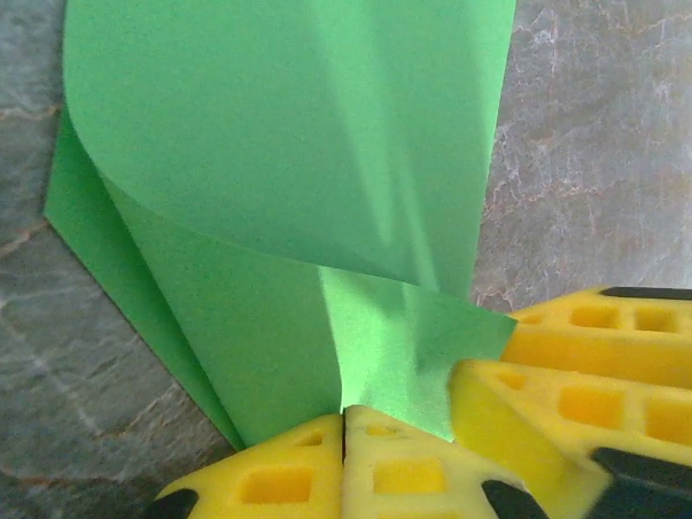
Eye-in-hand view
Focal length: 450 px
I'd like the distance from the camera to the point at (69, 293). (Unit: mm) Reply in plain English.
=> The point at (69, 293) is at a depth of 61 millimetres.
Depth-wise, the point at (549, 43) or the point at (332, 192): which comes first? Reply in plain English.
=> In the comparison between the point at (549, 43) and the point at (332, 192), the closer to the camera is the point at (332, 192).
what depth is the point at (511, 208) at
(Unit: mm) Reply in plain English.
=> As far as I can tell, the point at (511, 208) is 137 millimetres from the camera.
How far off is the point at (547, 146) from whoever took this picture (mm)? Reply in plain English.
=> The picture puts the point at (547, 146) at a depth of 151 millimetres.
Estimate depth: the point at (576, 311). (Unit: mm) Reply in plain English.
=> The point at (576, 311) has a depth from the camera of 111 millimetres.
Is the point at (500, 386) more than 45 millimetres from where the picture was taken? Yes or no?
=> yes
